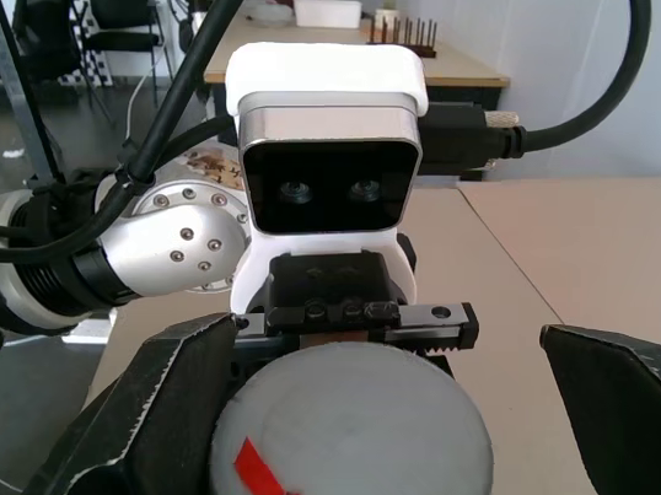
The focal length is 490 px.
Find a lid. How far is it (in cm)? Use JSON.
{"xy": [345, 464], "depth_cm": 7.3}
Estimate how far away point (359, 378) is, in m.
0.085
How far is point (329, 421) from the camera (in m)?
0.078
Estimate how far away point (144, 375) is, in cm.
6.8
